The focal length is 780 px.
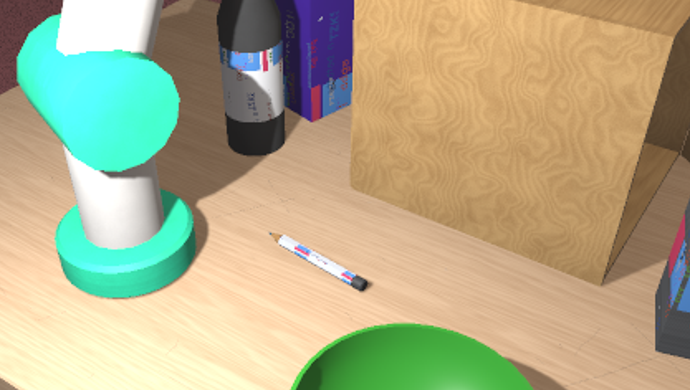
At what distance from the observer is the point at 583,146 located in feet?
1.931

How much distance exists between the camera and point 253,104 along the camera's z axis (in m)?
0.752

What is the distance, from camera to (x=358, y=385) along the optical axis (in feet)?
1.756

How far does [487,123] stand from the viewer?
0.624m

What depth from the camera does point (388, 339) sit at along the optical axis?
21.27 inches

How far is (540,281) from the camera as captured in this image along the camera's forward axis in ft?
2.128

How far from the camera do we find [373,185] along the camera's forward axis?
729 millimetres

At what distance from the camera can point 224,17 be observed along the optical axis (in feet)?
2.326
